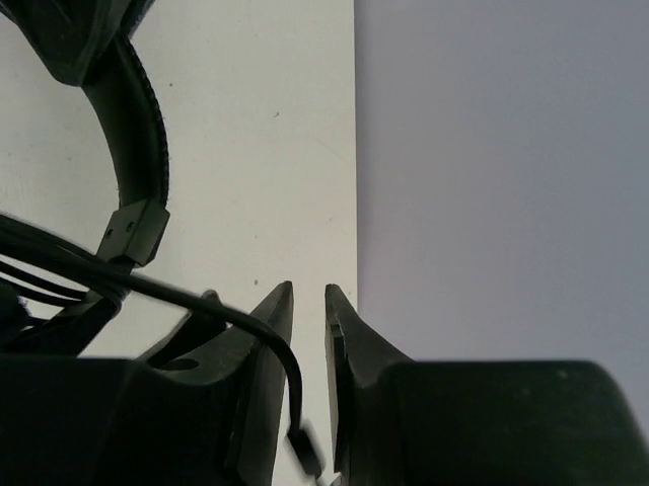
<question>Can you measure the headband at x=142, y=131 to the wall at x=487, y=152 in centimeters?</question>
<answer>My estimate is 46.8 cm.</answer>
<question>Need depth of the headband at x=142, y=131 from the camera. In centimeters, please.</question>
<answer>Roughly 15.0 cm.</answer>
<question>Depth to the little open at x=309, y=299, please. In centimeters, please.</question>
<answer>It's 57.1 cm away.</answer>
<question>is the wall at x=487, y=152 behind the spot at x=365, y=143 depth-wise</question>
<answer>nope</answer>
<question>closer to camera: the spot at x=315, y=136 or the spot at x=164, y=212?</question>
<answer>That would be the spot at x=164, y=212.</answer>
